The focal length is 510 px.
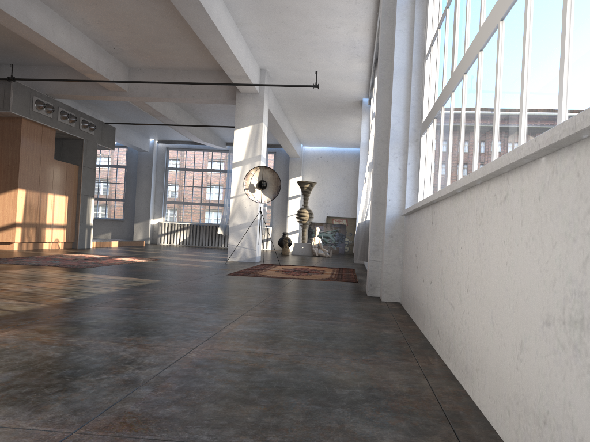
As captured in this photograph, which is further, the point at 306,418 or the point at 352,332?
the point at 352,332

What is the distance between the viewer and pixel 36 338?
2.59 metres

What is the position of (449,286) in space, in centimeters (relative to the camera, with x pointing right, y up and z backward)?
(65, -27, -249)

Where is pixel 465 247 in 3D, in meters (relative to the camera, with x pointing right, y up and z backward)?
(0.64, -0.07, -2.18)

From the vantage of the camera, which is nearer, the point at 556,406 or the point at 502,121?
the point at 556,406

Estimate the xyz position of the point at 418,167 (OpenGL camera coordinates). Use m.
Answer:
(0.96, 0.61, -4.81)

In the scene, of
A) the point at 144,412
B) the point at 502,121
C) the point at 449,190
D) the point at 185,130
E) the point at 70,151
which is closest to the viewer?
the point at 144,412

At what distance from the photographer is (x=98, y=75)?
979cm

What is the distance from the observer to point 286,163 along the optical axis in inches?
764

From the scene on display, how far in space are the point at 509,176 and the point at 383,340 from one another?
161 cm

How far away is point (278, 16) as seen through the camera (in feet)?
26.0

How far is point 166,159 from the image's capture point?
776 inches

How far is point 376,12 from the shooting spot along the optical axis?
7.60m

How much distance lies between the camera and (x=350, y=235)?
19.1m

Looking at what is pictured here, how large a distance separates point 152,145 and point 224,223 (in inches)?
162

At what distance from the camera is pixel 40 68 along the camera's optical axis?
36.0 ft

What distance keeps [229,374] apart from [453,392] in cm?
90

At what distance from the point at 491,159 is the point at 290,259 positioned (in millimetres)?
10567

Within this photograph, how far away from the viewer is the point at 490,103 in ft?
7.67

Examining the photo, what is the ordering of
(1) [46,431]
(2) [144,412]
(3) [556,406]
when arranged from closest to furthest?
(3) [556,406] → (1) [46,431] → (2) [144,412]

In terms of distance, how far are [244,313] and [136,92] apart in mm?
8592

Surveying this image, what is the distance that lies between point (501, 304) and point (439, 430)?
1.45 ft

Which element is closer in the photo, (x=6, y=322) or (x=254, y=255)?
(x=6, y=322)
